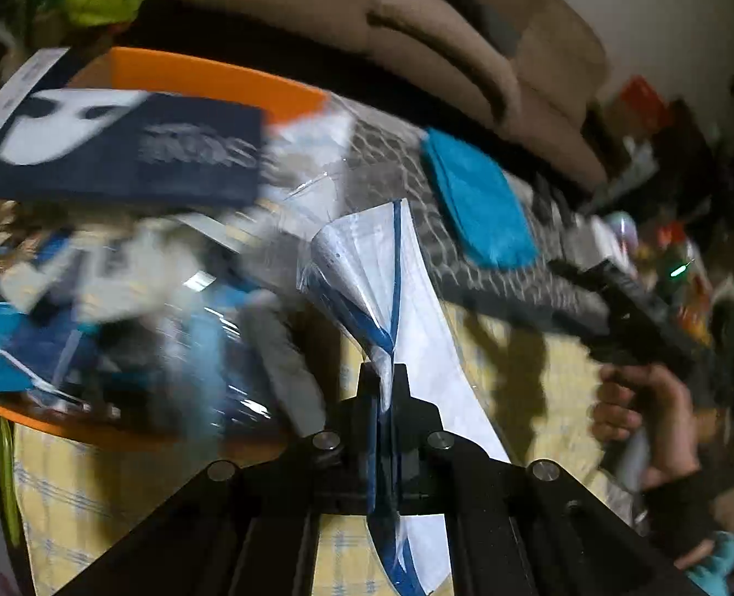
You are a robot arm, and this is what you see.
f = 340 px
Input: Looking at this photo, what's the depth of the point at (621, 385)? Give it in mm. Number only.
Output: 229
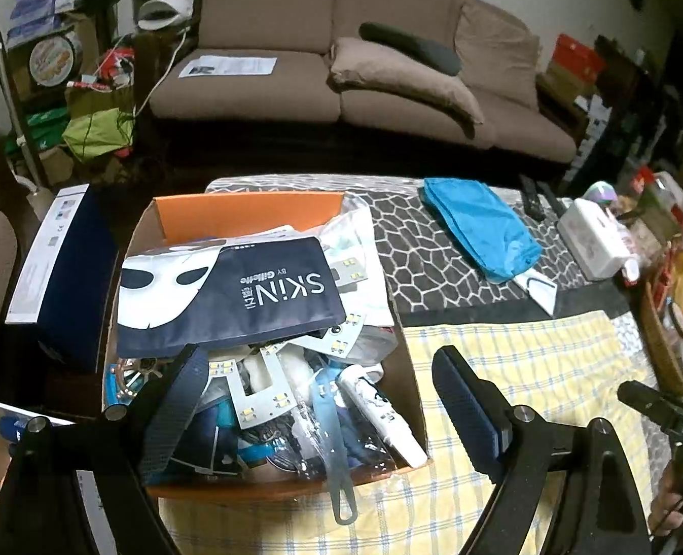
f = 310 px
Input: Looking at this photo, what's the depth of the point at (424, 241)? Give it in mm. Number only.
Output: 472
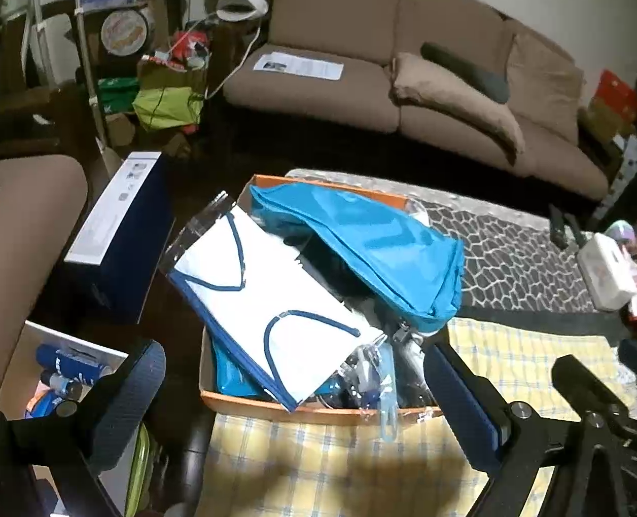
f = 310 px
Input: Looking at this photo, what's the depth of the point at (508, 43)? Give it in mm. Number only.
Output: 1124
